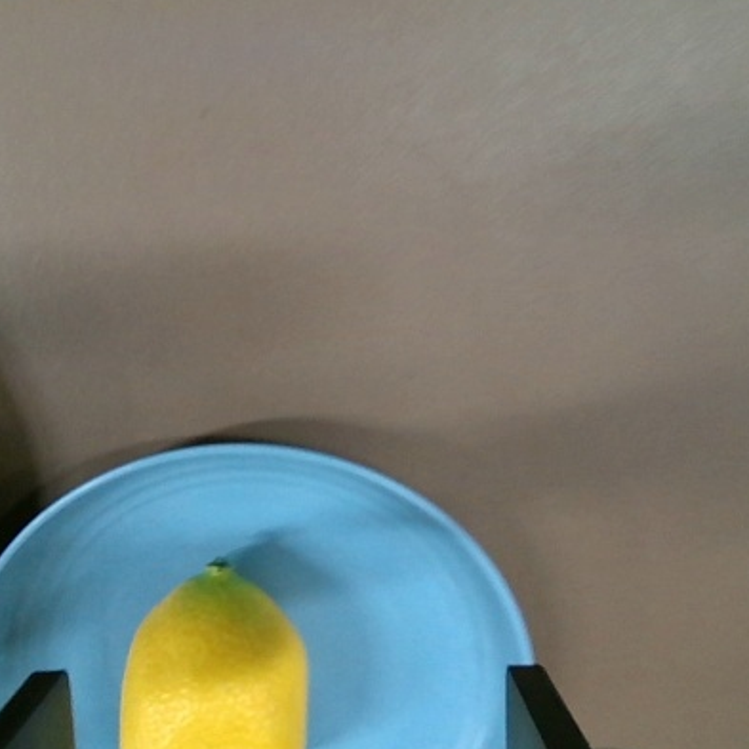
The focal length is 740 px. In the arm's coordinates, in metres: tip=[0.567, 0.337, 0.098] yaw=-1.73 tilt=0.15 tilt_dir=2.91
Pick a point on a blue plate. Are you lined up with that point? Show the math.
Blue plate: pixel (401, 607)
Spot straight below the gripper: (307, 516)
Error right in the picture: about 0.032 m
Error up in the picture: about -0.035 m
Picture right, in the arm's axes = (cos(yaw), sin(yaw)) = (cos(-1.73), sin(-1.73)) = (-0.159, -0.987)
Picture up, in the arm's axes = (-sin(yaw), cos(yaw)) = (0.987, -0.159)
Move = error right * picture right + error up * picture up = 0.032 * (-0.159, -0.987) + (-0.035) * (0.987, -0.159) = (-0.040, -0.026) m
New position = tip + move = (0.567, 0.337) + (-0.040, -0.026) = (0.527, 0.311) m
Distance to move = sqrt((-0.040)^2 + (-0.026)^2) = 0.048 m
Lined up (within 0.02 m)? 0.048 >= 0.02, so no
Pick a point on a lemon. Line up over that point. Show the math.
Lemon: pixel (214, 677)
Spot straight below the gripper: (307, 516)
Error right in the picture: about -0.026 m
Error up in the picture: about -0.031 m
Picture right, in the arm's axes = (cos(yaw), sin(yaw)) = (cos(-1.73), sin(-1.73)) = (-0.159, -0.987)
Picture up, in the arm's axes = (-sin(yaw), cos(yaw)) = (0.987, -0.159)
Move = error right * picture right + error up * picture up = -0.026 * (-0.159, -0.987) + (-0.031) * (0.987, -0.159) = (-0.026, 0.031) m
New position = tip + move = (0.567, 0.337) + (-0.026, 0.031) = (0.541, 0.368) m
Distance to move = sqrt((-0.026)^2 + 0.031^2) = 0.040 m
Already lined up (within 0.02 m)? 0.040 >= 0.02, so no
